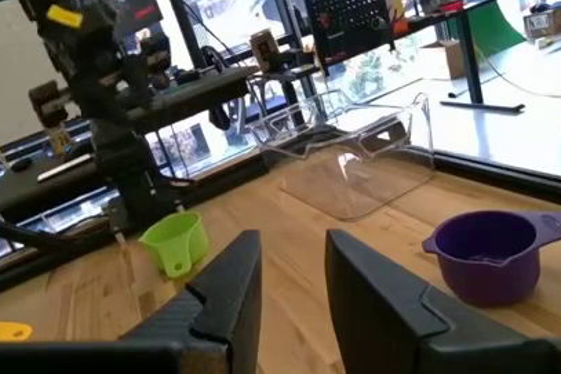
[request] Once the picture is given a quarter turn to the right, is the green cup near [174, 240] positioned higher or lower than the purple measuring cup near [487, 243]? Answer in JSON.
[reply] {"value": "higher"}
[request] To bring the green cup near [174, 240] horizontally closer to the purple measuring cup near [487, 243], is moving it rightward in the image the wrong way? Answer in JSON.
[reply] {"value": "no"}
